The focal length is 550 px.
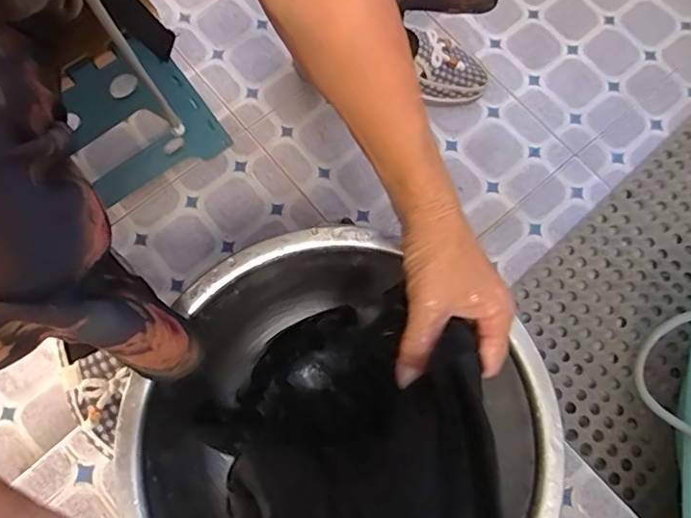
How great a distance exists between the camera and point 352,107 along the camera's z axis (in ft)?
1.140

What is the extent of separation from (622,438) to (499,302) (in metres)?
0.361

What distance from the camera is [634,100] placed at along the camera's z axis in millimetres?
725

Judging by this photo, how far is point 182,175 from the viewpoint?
2.266 feet

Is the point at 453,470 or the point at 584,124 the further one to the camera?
the point at 584,124

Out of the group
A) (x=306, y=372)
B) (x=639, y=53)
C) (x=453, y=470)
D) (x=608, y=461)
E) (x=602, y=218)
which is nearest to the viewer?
(x=453, y=470)

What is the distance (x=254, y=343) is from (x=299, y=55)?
10.09 inches

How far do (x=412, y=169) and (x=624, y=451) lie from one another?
0.452 metres

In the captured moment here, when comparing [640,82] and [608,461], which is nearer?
[608,461]

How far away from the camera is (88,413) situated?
467 mm

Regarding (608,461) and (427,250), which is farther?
(608,461)

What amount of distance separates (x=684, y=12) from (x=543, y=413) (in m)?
0.664

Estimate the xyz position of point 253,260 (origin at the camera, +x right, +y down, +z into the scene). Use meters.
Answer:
(-0.074, 0.001, 0.446)

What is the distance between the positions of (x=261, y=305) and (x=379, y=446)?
20.5 cm

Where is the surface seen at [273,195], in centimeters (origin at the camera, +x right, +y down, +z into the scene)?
(-9.0, -7.9, 68.7)

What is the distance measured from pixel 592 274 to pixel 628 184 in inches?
5.27

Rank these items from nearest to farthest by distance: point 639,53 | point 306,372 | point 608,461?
point 306,372 < point 608,461 < point 639,53

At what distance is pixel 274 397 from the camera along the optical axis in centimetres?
51.1

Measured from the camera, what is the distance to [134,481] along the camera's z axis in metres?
0.407

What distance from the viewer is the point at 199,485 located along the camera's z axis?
1.542ft

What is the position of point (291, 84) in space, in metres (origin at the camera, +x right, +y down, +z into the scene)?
(-0.071, -0.231, 0.722)

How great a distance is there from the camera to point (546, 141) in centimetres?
70.9

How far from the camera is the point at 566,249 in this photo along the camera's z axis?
26.23 inches
